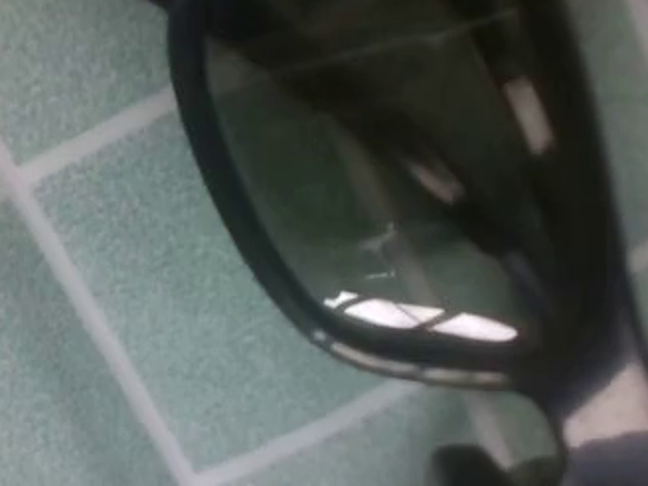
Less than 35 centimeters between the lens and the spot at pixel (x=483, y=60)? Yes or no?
yes

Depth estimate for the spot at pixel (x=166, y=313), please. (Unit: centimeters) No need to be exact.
15 centimeters

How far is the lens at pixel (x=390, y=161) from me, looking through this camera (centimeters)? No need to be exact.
15 centimeters

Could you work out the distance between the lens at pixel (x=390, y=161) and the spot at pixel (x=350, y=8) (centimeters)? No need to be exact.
2 centimeters

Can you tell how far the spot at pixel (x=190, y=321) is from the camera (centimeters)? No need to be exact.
15 centimeters

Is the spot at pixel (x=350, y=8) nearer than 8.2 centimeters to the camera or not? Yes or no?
no

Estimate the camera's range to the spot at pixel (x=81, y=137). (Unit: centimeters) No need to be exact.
15 centimeters

